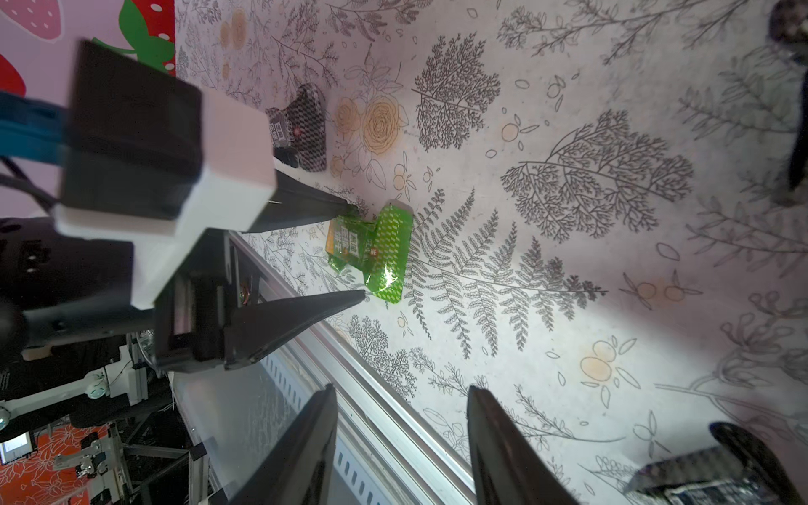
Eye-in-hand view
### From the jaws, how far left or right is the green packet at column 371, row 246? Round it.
left: 0.02 m

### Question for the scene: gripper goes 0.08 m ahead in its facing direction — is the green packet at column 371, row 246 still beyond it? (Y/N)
Y

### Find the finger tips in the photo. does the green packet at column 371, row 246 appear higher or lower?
higher

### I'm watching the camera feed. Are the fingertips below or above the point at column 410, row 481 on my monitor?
above

